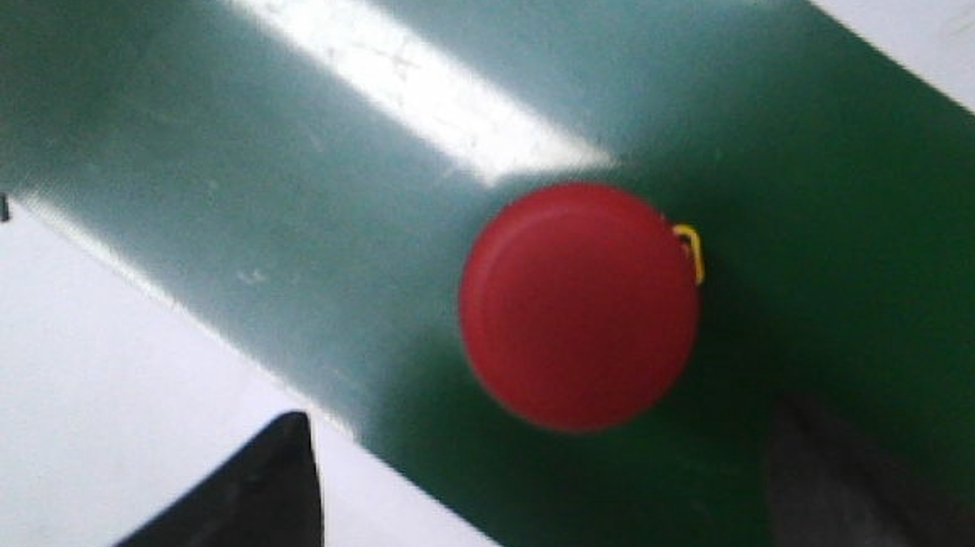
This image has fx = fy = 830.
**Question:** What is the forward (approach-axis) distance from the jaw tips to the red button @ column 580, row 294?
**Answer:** 3.2 centimeters.

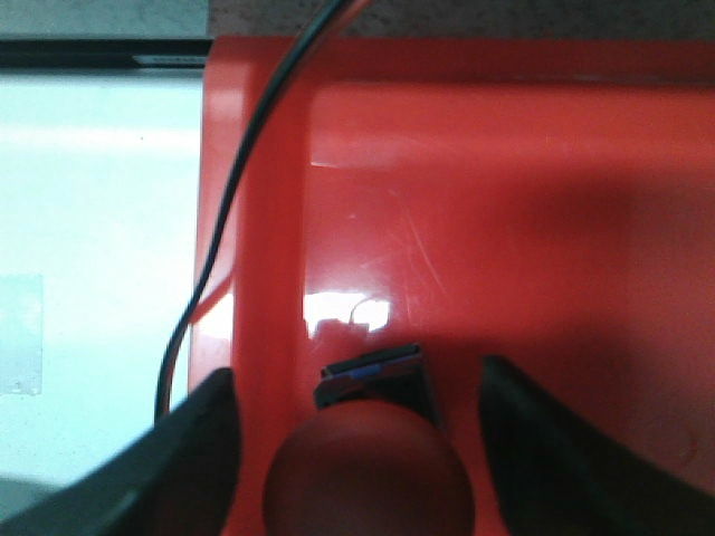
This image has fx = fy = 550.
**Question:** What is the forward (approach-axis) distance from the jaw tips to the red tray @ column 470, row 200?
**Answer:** 7.1 centimeters.

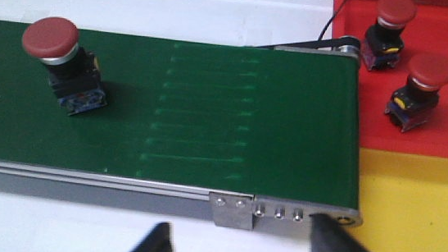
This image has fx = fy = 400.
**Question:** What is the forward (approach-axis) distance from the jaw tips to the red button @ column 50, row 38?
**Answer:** 19.6 centimeters.

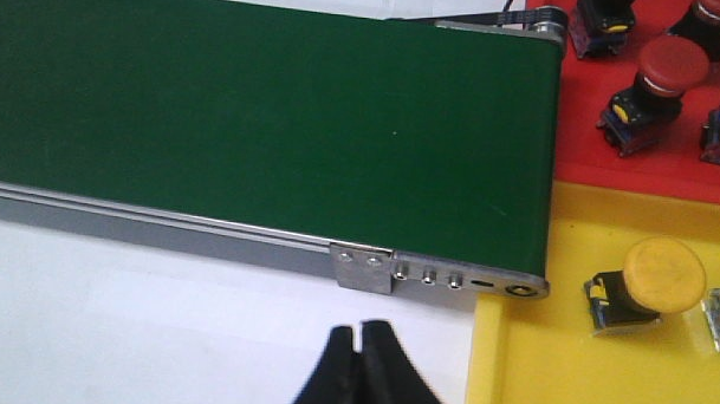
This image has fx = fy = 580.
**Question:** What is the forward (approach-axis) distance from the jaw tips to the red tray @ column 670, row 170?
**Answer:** 27.4 centimeters.

